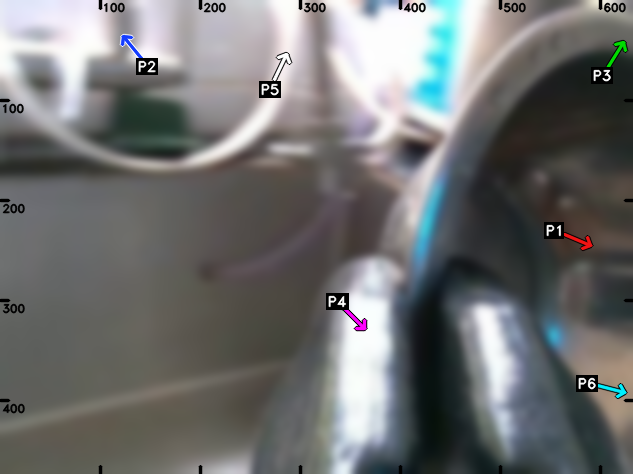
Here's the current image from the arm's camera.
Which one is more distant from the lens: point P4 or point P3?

point P3

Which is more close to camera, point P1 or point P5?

point P1

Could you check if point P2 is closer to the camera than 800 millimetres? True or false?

true

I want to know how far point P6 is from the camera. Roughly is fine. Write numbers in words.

one hundred sixty-five millimetres

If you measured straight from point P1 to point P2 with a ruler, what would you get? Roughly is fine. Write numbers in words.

three hundred ninety-five millimetres

